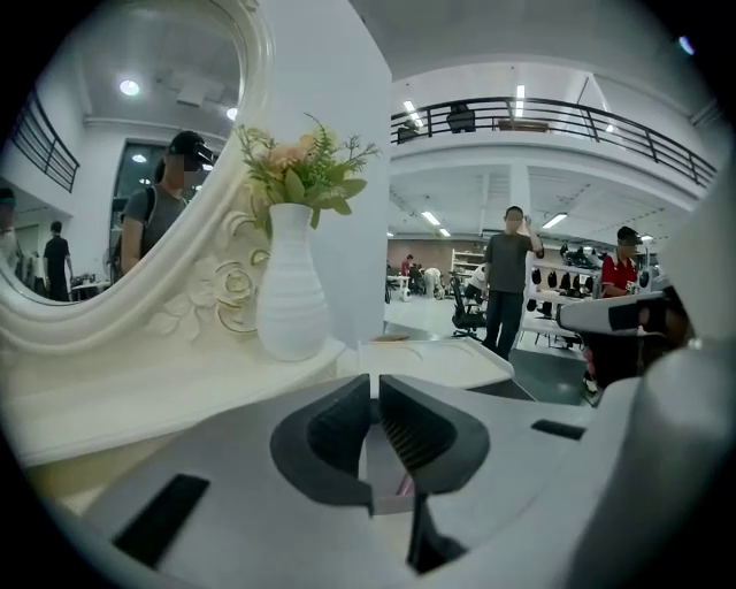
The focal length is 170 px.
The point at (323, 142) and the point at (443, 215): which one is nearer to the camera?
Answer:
point at (323, 142)
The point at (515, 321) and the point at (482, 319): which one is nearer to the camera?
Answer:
point at (515, 321)
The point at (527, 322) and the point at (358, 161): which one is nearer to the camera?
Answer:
point at (358, 161)
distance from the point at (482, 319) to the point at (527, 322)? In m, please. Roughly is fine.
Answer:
0.7
